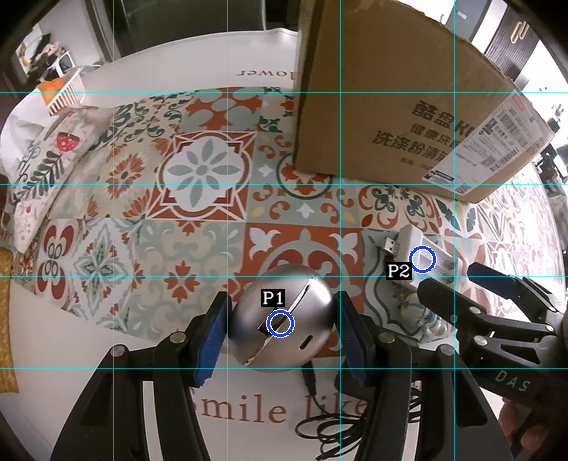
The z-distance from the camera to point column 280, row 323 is 9.6 cm.
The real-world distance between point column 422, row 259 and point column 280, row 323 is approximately 13.5 cm.
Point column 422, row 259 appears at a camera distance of 15.5 cm.
